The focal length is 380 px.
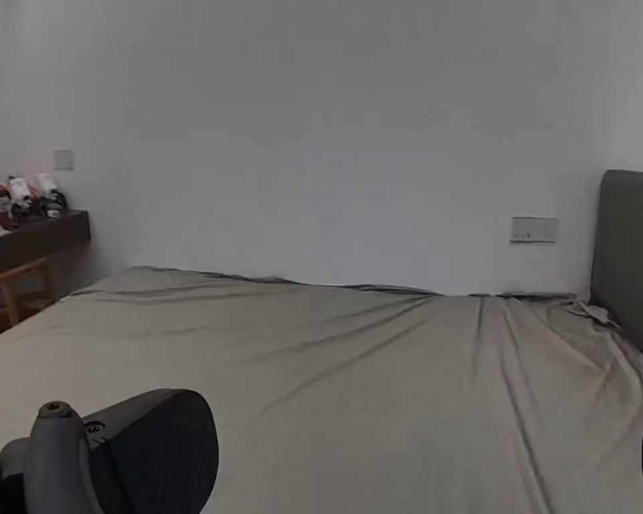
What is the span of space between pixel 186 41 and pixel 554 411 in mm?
1696

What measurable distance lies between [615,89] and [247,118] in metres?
1.36

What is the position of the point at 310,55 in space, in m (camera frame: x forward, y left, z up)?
(1.231, 0.071, 0.700)

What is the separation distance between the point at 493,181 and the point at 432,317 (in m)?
0.53

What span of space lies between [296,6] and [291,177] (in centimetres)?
63.1

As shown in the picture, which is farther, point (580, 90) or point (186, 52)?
point (186, 52)

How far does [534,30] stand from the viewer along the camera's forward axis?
1.00 meters

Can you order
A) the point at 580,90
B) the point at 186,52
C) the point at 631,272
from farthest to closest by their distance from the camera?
the point at 186,52
the point at 580,90
the point at 631,272

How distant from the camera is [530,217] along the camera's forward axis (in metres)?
1.21

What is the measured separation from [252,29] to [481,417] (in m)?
1.42

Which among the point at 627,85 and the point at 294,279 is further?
the point at 294,279

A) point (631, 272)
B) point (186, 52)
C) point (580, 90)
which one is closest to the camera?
point (631, 272)

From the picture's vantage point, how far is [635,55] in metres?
0.81

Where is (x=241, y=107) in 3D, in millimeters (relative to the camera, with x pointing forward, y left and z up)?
(1354, 322, 541)

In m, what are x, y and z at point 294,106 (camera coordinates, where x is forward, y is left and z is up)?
(1.302, 0.114, 0.527)

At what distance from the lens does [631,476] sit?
16.64 inches

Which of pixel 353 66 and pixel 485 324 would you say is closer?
pixel 485 324

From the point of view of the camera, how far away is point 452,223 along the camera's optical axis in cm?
128.7

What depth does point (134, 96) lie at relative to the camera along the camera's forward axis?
1464 millimetres

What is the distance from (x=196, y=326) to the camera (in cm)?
111.6

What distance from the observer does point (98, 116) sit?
1542 mm

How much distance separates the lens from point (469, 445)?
60.1 cm

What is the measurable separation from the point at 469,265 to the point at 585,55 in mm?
894
